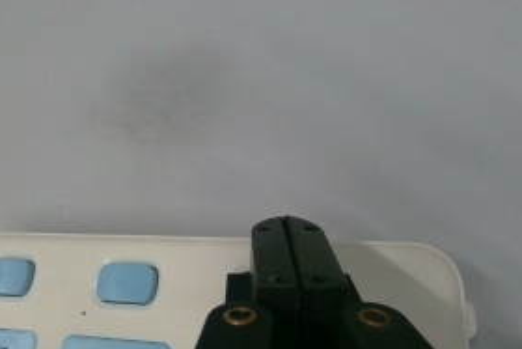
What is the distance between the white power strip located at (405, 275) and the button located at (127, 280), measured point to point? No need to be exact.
About 8cm
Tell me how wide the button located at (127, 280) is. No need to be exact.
About 1cm
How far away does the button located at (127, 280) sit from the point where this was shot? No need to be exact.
About 12cm
